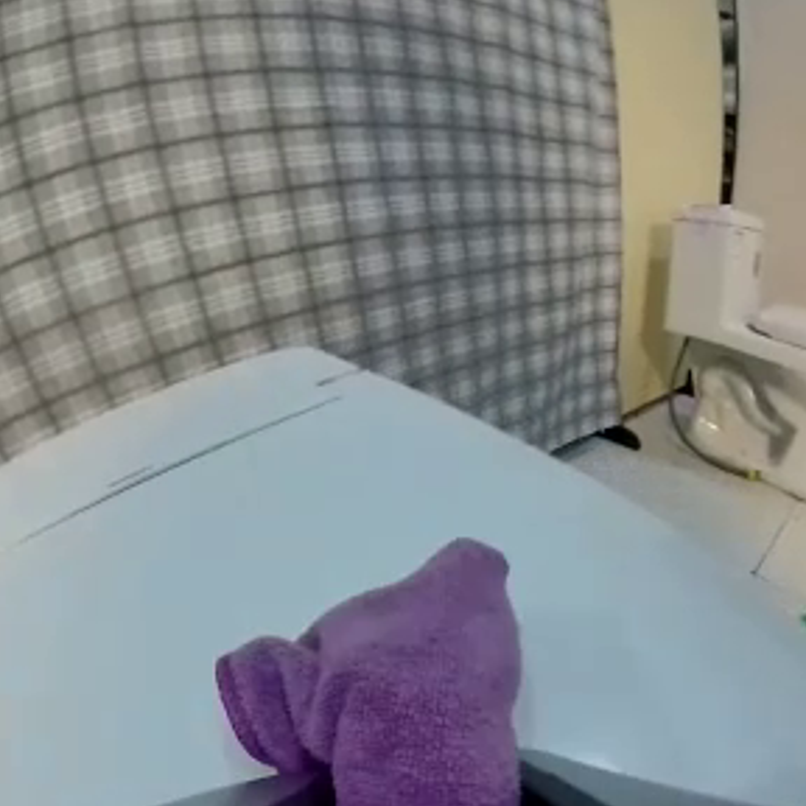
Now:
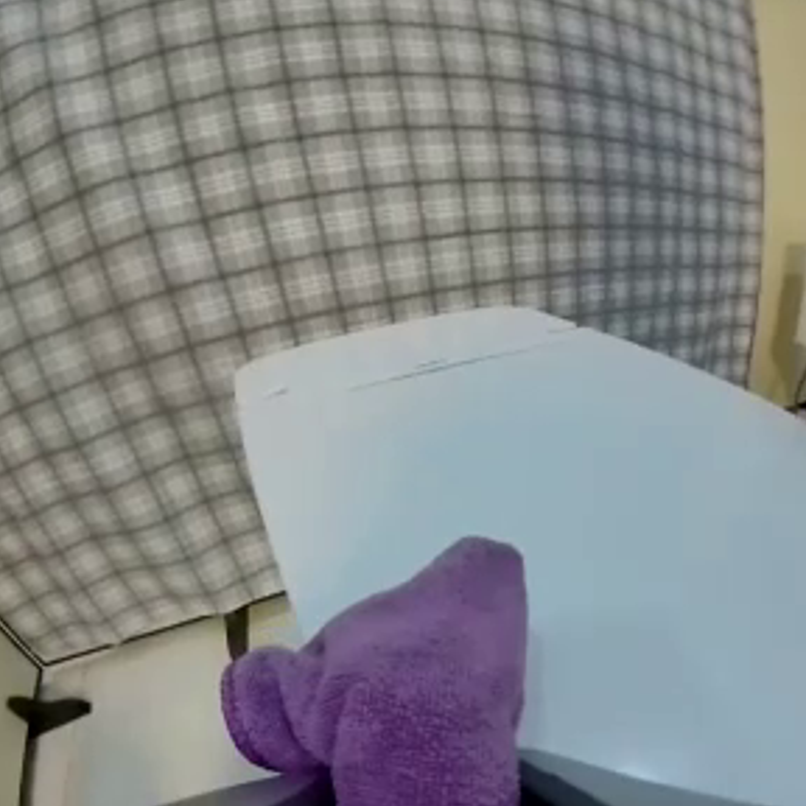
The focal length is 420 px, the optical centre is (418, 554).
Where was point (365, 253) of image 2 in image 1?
[119, 307]
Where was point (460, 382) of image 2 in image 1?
[150, 507]
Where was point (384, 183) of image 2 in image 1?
[134, 218]
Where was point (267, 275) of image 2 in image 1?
[9, 357]
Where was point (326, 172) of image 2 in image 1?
[62, 218]
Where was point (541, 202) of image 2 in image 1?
[341, 210]
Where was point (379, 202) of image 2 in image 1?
[130, 243]
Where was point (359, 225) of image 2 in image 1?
[109, 275]
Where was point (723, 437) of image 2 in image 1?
hidden
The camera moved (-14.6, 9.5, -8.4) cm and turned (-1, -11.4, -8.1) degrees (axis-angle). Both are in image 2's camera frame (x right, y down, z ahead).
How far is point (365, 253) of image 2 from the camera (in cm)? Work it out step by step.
Match in image 1: (119, 307)
Lens distortion: too large to triangulate
Depth ≈ 52.9 cm
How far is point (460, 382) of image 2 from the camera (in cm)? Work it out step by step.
Match in image 1: (150, 507)
Lens distortion: too large to triangulate
Depth ≈ 34.4 cm
